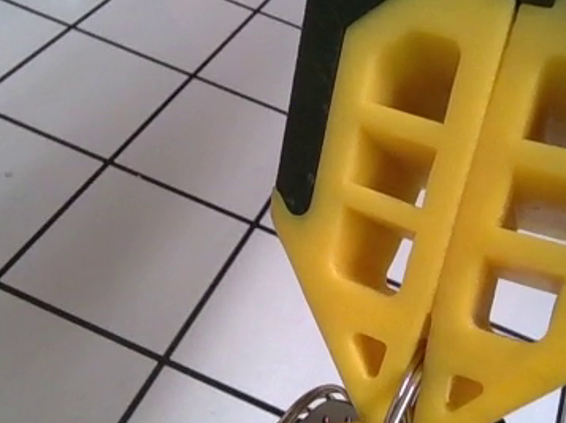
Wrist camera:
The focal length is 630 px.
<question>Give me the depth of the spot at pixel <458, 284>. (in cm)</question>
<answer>7.9</answer>
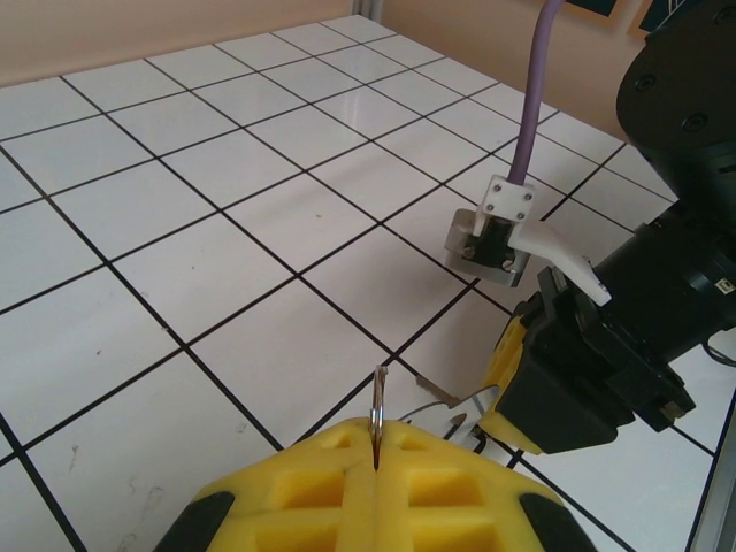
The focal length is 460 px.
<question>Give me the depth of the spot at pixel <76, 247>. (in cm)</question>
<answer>34.3</answer>
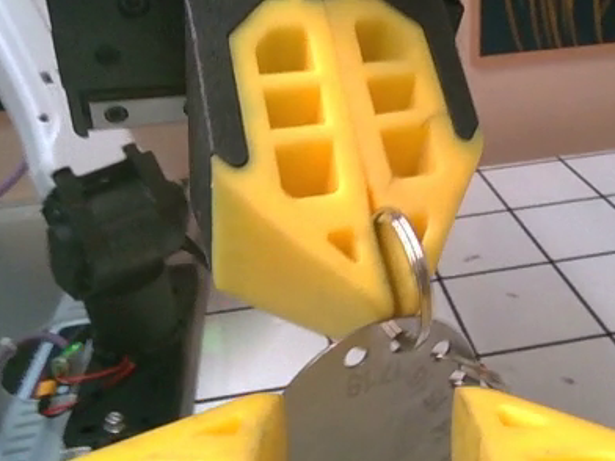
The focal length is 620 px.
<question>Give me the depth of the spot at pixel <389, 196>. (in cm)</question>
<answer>10.6</answer>
